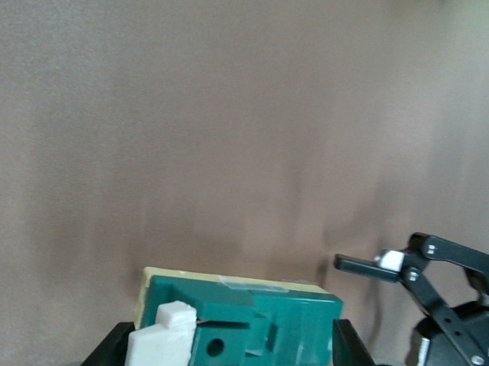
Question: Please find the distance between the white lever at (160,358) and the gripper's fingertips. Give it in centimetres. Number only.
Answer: 4.3

